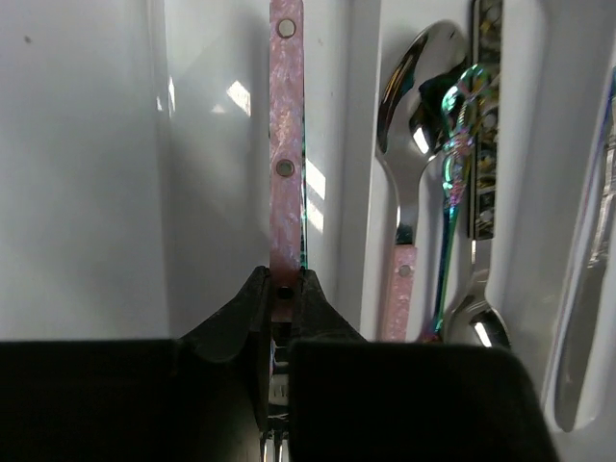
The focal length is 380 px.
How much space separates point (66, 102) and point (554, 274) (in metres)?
0.24

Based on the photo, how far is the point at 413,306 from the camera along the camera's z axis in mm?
202

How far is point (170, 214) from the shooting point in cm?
16.5

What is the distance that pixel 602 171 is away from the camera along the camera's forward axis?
0.694 feet

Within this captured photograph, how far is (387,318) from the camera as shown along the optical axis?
19.7cm

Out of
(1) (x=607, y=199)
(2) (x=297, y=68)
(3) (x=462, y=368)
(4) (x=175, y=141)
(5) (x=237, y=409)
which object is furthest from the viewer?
(1) (x=607, y=199)

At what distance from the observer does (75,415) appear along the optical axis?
31 millimetres

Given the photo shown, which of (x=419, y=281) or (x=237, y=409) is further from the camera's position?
(x=419, y=281)

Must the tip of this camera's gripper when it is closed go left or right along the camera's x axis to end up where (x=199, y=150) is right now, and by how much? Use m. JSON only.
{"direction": "left", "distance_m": 0.038}

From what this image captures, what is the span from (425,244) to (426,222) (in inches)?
0.46

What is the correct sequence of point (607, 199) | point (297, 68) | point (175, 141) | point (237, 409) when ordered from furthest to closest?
point (607, 199) > point (175, 141) > point (297, 68) > point (237, 409)

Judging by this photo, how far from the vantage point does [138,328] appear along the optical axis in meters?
0.17

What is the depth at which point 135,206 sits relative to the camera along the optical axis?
161 mm

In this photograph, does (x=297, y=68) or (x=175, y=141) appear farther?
(x=175, y=141)

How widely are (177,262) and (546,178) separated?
188 mm

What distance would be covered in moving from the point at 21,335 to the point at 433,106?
205mm

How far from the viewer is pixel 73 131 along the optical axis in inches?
5.89

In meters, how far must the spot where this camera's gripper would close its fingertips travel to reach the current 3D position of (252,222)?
0.04

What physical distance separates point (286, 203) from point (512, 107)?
0.14 meters

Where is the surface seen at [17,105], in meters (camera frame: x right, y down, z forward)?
(-0.109, -0.050, 0.143)

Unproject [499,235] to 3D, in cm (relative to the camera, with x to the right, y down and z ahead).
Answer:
(10.7, 0.0, 20.3)

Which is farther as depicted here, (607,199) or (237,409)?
(607,199)

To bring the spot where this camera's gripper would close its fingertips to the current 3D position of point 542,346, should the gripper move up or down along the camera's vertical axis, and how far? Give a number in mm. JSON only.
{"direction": "down", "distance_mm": 43}

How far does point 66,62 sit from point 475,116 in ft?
0.57

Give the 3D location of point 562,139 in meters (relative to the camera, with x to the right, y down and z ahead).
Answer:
(0.129, -0.047, 0.184)

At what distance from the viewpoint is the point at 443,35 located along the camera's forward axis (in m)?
0.15

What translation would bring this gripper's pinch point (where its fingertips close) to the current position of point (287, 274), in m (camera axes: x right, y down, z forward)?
(0.001, -0.003, -0.017)
